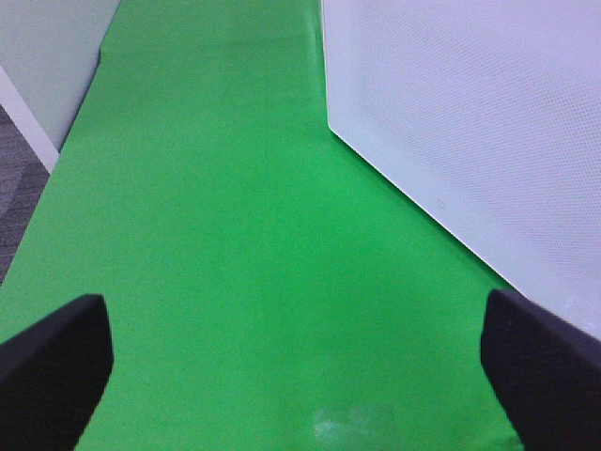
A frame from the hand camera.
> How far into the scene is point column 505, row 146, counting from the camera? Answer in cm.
32.9 centimetres
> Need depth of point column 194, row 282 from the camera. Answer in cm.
44.2 centimetres
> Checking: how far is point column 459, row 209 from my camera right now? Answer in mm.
411 millimetres
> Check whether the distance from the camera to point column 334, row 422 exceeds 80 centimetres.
no
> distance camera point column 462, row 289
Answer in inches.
16.0 inches
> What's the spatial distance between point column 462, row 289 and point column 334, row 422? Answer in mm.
158 millimetres
